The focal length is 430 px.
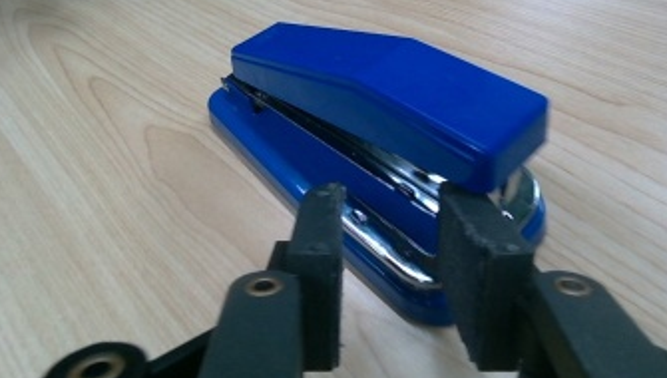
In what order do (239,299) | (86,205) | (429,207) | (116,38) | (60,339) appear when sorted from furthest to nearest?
(116,38) → (86,205) → (60,339) → (429,207) → (239,299)

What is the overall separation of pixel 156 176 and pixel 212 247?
0.046 metres

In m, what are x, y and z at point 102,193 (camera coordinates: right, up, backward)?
(-0.090, -0.002, -0.173)

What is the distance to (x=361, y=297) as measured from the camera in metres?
0.128

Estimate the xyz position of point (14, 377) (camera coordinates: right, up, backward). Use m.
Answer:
(-0.094, -0.056, -0.131)

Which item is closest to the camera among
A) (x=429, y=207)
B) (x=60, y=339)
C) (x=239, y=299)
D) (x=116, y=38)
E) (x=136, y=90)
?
(x=239, y=299)

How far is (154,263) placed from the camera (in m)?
0.148

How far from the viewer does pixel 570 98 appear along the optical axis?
0.543 ft

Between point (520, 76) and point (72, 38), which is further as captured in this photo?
point (72, 38)

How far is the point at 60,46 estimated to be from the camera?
0.831ft

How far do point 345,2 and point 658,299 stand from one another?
200mm

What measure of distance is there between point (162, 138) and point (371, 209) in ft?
0.365

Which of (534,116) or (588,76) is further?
(588,76)

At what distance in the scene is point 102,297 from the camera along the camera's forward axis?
143mm

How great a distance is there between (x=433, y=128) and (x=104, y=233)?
5.21 inches

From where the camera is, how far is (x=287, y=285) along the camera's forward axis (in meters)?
0.069

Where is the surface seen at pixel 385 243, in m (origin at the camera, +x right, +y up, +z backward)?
(0.015, -0.015, -0.121)

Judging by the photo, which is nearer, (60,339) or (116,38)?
(60,339)

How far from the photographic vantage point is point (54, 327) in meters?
0.139

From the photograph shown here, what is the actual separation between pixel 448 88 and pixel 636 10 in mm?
173

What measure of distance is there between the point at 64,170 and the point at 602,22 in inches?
9.66

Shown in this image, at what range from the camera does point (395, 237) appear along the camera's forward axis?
117 millimetres

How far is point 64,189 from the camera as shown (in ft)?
0.585
